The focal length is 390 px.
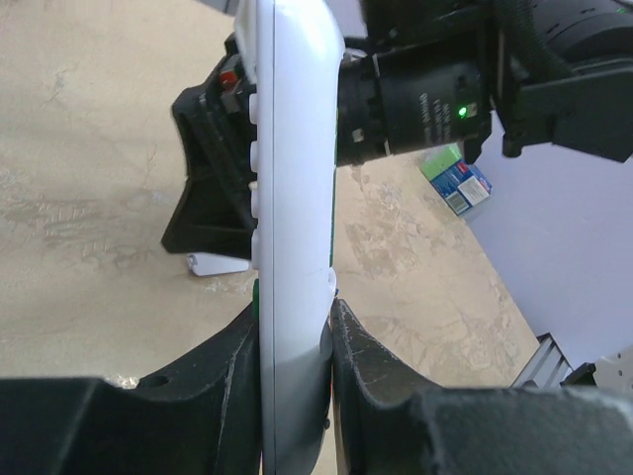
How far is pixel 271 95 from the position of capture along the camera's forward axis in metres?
0.080

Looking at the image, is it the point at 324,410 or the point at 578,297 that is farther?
the point at 578,297

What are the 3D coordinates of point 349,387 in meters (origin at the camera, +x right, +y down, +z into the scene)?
(0.005, 0.026, 0.067)

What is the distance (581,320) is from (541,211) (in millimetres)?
215

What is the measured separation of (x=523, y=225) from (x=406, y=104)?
66.1 centimetres

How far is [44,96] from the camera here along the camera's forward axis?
1.044 feet

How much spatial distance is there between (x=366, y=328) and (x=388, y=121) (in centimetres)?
28.1

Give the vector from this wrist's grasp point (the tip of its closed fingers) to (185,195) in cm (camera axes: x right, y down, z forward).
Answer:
(-7.0, -5.0, 7.0)

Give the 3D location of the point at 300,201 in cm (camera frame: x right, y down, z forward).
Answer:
(-0.5, -0.9, 8.7)

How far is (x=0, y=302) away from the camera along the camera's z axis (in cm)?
23.0

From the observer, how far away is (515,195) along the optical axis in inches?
29.80

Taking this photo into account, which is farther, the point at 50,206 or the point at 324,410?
the point at 50,206

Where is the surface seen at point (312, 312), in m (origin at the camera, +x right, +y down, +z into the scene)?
(-0.003, 0.018, 0.096)

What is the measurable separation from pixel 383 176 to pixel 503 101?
0.461 metres

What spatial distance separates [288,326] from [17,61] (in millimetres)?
374

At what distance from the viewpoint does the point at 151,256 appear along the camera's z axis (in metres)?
0.308

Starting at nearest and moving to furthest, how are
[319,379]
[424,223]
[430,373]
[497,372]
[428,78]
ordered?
[319,379] < [428,78] < [430,373] < [497,372] < [424,223]

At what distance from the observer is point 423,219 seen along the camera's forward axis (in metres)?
0.664

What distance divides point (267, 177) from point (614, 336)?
824 mm

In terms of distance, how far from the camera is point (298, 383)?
9.8 cm

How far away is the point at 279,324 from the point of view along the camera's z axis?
9.5cm

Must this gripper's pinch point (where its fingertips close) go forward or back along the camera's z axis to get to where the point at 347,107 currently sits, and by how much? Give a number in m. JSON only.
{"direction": "forward", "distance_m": 0.051}

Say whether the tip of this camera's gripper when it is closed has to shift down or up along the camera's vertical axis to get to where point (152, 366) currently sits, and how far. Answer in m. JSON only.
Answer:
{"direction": "down", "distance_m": 0.064}

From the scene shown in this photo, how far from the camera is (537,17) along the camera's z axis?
0.190m

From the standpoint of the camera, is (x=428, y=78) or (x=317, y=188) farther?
(x=428, y=78)

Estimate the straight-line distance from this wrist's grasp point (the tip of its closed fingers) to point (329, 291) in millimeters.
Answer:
48

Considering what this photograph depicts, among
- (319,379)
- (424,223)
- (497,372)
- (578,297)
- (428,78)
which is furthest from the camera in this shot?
(578,297)
